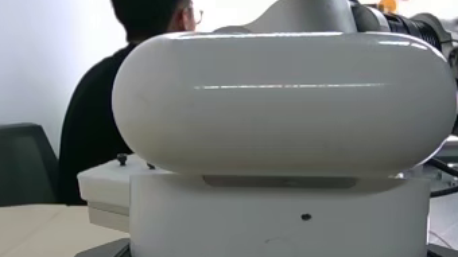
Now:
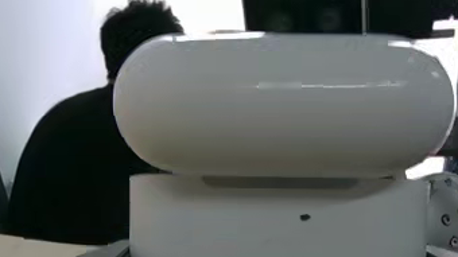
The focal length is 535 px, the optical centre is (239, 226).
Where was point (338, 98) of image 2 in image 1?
moved
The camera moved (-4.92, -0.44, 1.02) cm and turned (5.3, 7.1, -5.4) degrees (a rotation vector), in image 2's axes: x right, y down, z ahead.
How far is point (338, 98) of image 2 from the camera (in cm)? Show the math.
Match in image 1: it moved, so can't triangulate
Estimated depth ≈ 7.5 cm
